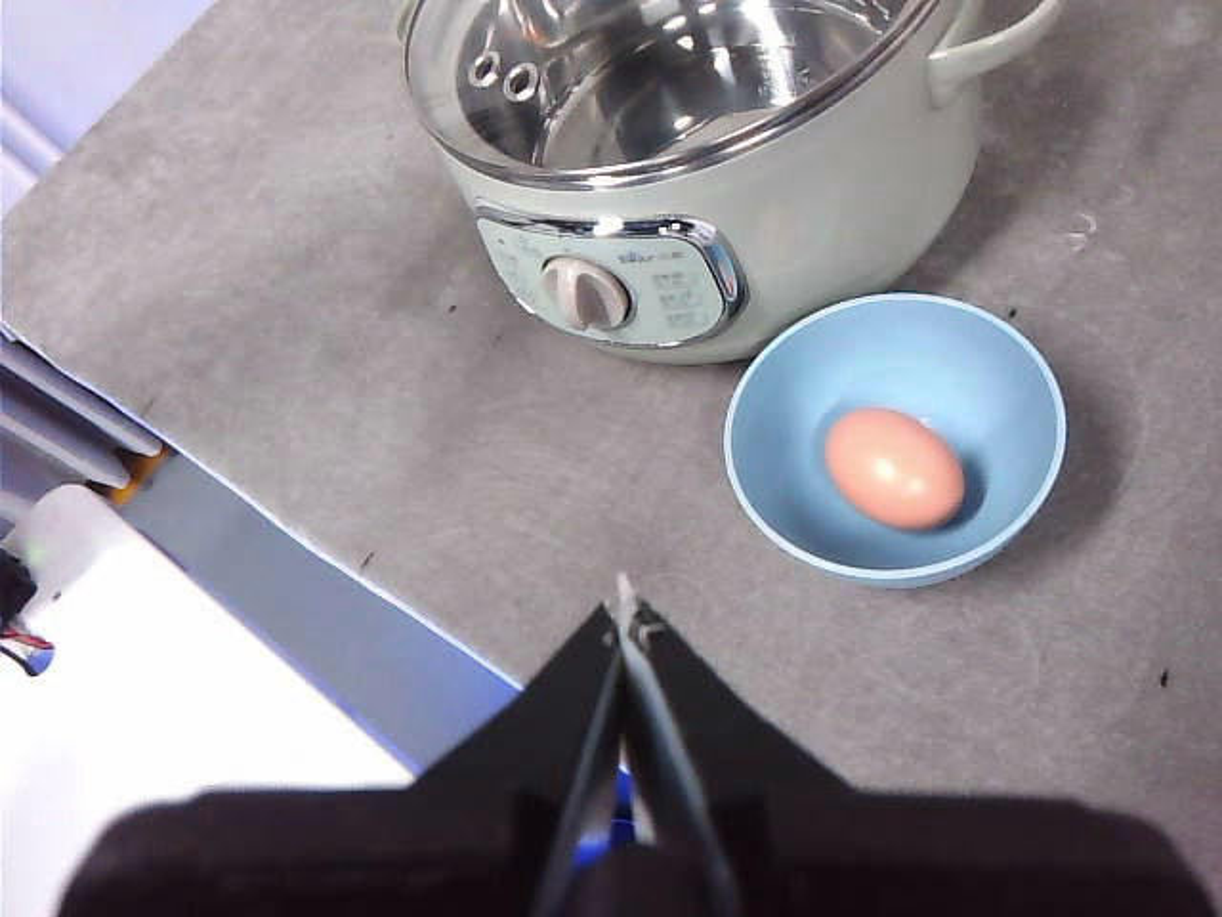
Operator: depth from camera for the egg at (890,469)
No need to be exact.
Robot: 33 centimeters
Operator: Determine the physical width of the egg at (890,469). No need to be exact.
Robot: 6 centimeters
